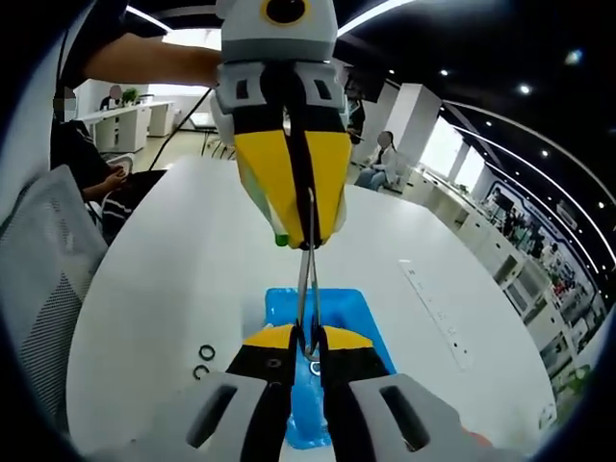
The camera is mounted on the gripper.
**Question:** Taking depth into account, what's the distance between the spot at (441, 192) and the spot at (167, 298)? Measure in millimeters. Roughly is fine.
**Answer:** 3318

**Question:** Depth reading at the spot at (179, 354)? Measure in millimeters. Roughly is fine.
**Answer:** 155

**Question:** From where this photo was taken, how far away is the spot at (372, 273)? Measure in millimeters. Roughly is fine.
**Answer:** 376

